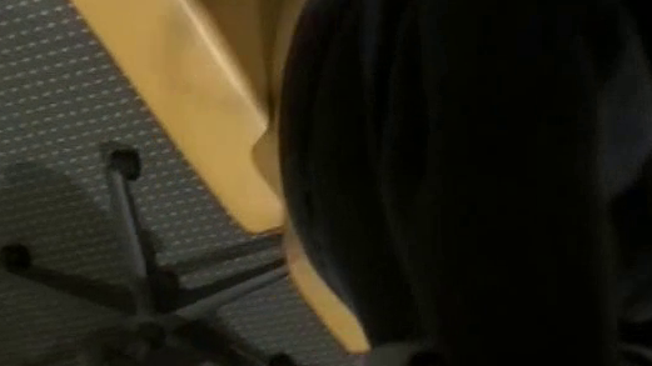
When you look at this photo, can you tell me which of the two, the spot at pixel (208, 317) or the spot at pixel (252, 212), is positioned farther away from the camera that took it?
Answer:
The spot at pixel (208, 317).
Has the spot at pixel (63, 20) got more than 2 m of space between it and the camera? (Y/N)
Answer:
N.
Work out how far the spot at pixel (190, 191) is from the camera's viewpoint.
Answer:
1.66 m.
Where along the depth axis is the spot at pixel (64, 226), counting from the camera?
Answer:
1.76 m.
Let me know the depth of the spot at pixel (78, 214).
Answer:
1.74 m.
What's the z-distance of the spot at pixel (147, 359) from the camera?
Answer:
1.54 m.
